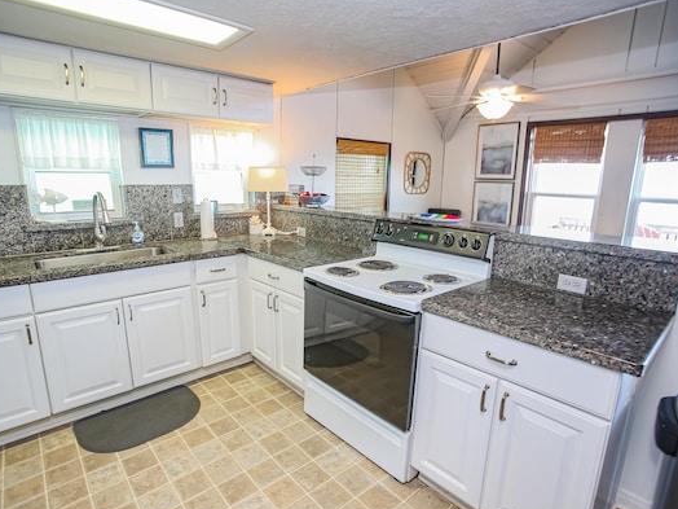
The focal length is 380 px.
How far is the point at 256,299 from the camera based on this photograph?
2.65 m

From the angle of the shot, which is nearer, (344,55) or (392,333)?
(392,333)

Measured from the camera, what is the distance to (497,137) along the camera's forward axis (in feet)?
17.7

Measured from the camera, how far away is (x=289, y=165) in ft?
12.1

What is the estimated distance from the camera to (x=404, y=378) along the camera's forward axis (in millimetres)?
1681

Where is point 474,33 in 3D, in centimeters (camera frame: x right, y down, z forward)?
(66, -108, 189)

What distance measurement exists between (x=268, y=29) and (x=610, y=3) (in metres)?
1.44

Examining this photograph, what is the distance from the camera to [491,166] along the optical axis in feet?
18.1

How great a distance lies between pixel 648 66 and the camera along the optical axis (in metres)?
4.02

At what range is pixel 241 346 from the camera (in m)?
2.80

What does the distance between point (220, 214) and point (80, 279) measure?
1.27m

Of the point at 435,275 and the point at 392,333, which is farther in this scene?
the point at 435,275

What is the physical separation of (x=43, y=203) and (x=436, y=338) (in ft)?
8.36

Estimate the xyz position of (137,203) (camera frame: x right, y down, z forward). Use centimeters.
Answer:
(-147, -37, 277)

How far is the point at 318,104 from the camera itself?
3.99 metres

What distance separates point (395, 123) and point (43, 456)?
4.69 m

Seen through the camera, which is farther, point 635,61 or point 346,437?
point 635,61

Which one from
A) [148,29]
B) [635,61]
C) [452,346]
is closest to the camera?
[452,346]

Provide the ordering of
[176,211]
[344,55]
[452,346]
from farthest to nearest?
[176,211]
[344,55]
[452,346]

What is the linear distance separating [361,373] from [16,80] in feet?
7.58

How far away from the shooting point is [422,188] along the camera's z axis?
5.69 m

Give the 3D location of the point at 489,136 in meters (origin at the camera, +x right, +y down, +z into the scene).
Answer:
(2.14, -1.67, 5.48)

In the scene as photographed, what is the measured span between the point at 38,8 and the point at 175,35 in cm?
56
